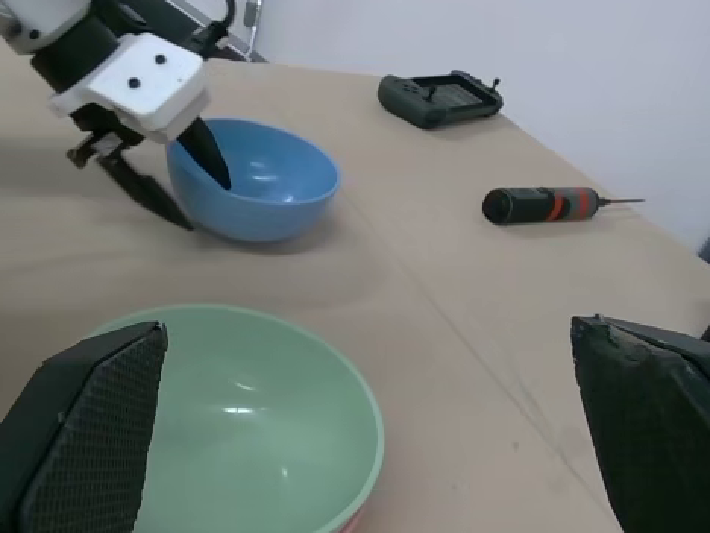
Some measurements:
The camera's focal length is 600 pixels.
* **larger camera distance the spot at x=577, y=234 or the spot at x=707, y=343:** the spot at x=577, y=234
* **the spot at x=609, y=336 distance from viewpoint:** 9.2 cm
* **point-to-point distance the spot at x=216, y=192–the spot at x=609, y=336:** 34.4 cm
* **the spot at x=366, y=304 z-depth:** 43.3 cm
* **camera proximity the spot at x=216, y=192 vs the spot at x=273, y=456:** the spot at x=273, y=456
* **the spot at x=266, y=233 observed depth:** 42.8 cm
